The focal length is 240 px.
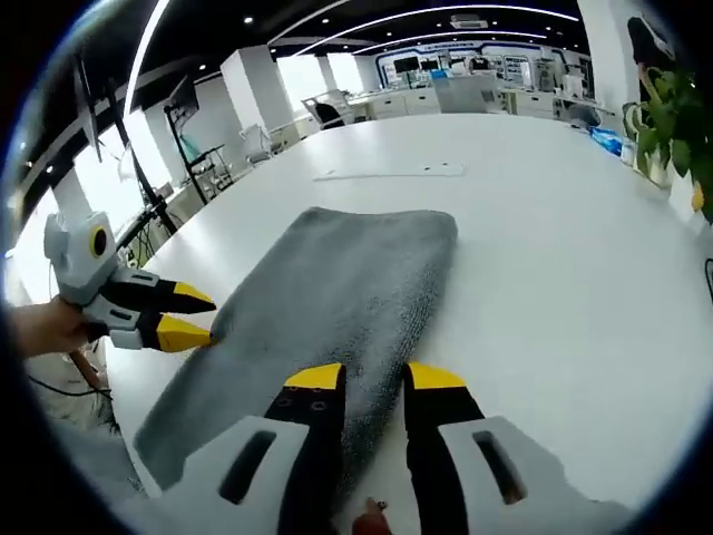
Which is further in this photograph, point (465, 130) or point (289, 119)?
point (289, 119)

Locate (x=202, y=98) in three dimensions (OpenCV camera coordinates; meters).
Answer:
(-3.297, -3.247, 2.974)

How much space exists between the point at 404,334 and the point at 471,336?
50mm

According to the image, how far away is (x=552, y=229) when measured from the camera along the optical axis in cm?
19.1

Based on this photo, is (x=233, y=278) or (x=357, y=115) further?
(x=357, y=115)

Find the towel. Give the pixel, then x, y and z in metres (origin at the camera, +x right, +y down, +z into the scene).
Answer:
(323, 301), at (-0.034, 0.031, 0.180)

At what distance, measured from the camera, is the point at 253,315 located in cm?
17.8

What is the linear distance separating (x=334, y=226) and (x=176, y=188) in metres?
3.050

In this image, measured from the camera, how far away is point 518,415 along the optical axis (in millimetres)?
95

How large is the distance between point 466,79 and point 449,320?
2.406 metres

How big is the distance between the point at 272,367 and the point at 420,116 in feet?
2.989

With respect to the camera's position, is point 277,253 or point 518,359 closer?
point 518,359

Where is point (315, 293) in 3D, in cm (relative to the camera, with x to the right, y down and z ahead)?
(-4.2, 2.6, 18.7)

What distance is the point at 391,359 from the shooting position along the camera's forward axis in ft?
0.409

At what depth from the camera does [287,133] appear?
349.6 cm

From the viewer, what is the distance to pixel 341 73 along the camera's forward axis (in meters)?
4.811

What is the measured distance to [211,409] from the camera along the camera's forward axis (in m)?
0.121

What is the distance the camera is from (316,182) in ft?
1.429
